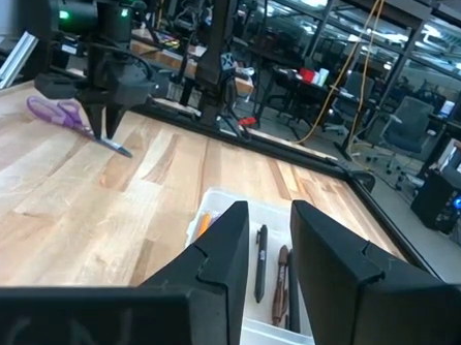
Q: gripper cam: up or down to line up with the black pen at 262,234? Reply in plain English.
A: In the picture, down.
